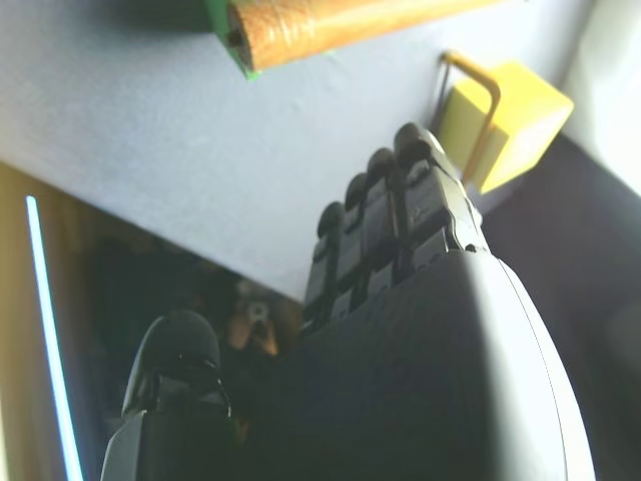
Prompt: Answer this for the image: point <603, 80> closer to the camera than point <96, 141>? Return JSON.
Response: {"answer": false}

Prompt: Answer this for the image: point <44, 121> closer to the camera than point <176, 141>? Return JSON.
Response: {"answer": true}

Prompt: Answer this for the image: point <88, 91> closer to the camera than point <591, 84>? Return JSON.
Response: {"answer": true}

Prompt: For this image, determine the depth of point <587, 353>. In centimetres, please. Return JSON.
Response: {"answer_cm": 67.5}

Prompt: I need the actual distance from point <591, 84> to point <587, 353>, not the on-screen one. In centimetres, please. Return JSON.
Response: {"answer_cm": 51.9}

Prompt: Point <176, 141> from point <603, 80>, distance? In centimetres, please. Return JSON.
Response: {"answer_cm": 52.5}

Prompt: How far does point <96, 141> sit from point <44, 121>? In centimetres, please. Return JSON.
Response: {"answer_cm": 3.1}

